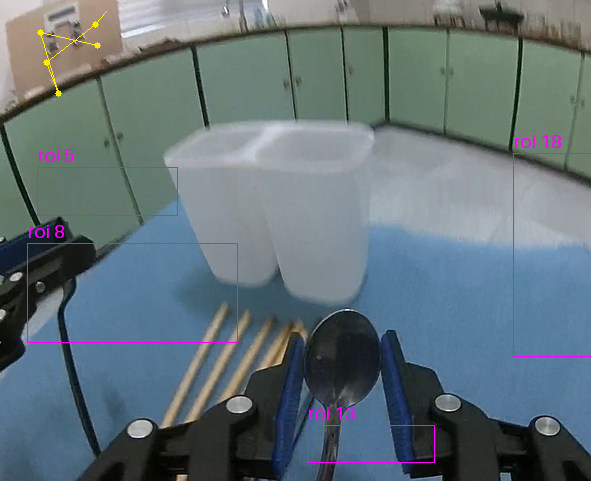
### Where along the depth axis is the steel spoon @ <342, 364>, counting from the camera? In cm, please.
Approximately 11.1cm

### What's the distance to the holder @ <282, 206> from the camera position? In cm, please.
Approximately 20.7cm

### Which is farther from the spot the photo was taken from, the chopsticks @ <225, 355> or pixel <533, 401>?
The chopsticks @ <225, 355>

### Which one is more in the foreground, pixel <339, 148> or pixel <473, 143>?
Pixel <339, 148>

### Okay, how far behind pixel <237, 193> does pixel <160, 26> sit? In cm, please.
Approximately 128.3cm

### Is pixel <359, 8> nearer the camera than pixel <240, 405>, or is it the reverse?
Pixel <240, 405>

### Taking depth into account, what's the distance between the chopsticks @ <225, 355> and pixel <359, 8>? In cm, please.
Approximately 298.8cm

